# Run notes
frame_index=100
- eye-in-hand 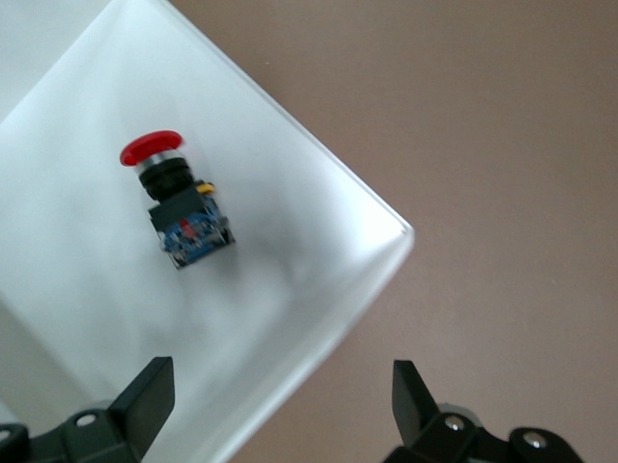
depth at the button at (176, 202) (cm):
21.8
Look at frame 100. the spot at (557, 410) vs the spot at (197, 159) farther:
spot at (557, 410)
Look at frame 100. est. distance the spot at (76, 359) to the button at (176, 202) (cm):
13.6
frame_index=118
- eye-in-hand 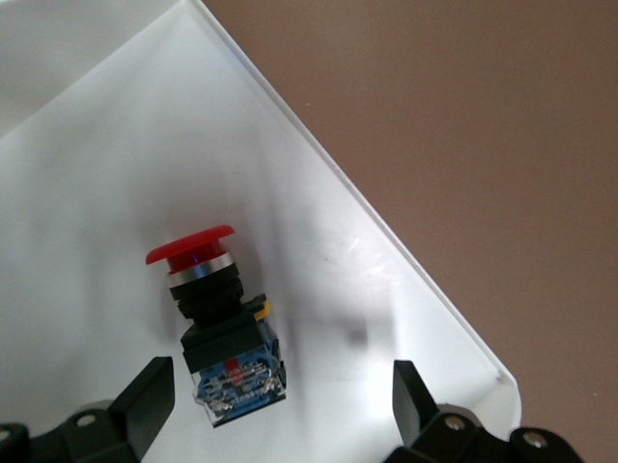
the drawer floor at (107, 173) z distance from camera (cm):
18.0
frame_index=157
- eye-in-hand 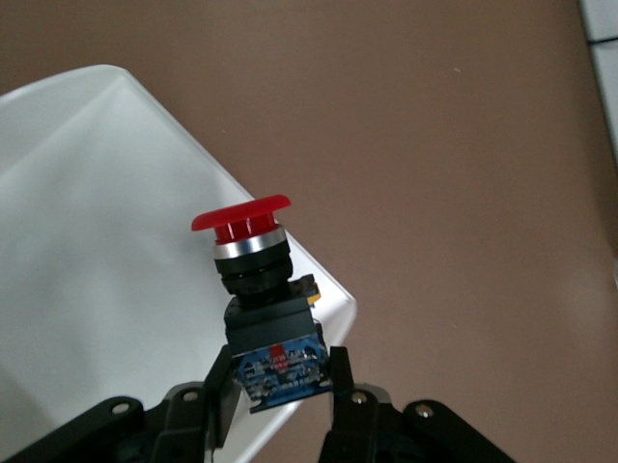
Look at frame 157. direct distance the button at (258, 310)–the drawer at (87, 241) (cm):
20.0
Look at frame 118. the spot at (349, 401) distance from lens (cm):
18.5
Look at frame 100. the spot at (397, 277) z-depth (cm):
37.6
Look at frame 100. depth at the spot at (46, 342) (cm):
25.2
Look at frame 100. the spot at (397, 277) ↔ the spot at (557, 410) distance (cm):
20.3
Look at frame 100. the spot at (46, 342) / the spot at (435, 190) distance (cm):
34.7
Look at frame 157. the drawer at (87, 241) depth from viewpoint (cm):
27.3
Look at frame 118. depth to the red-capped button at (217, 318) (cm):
15.9
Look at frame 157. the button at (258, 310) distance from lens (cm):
13.8
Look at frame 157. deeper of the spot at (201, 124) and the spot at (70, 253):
spot at (201, 124)
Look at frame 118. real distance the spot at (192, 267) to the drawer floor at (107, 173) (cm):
7.1
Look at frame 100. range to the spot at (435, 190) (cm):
37.3
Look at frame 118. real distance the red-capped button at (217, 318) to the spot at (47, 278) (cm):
9.1
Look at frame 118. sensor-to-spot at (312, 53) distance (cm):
32.9
